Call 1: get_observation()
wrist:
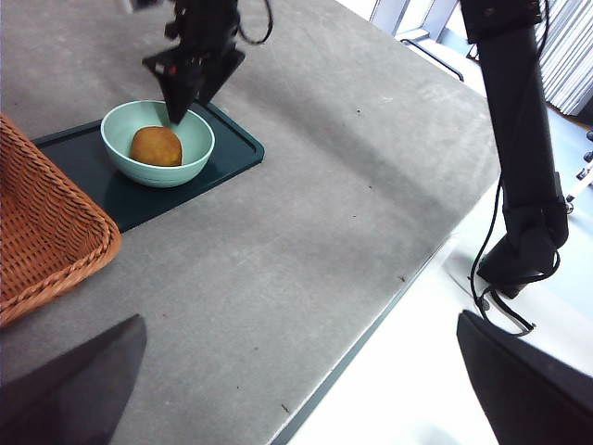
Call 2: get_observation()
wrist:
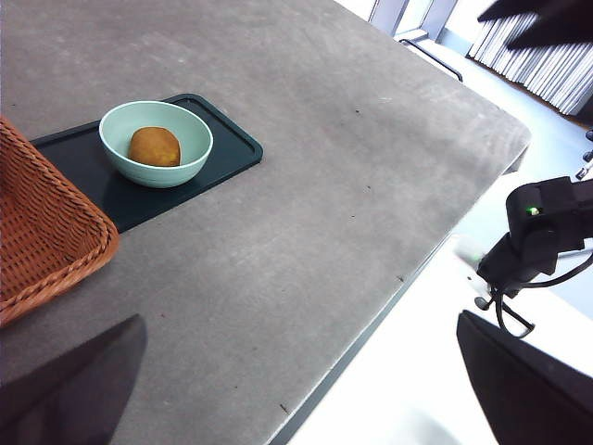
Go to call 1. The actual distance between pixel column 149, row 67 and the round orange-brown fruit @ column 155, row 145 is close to 9 cm.
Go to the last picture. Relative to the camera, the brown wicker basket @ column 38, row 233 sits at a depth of 41 cm.
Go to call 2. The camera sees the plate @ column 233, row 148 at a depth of 59 cm.
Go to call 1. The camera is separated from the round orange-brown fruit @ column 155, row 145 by 48 cm.
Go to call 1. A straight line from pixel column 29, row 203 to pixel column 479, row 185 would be 64 cm long.
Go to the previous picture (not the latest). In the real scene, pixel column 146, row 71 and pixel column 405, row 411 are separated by 59 cm, point to point.
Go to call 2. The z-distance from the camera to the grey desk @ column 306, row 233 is 53 cm.
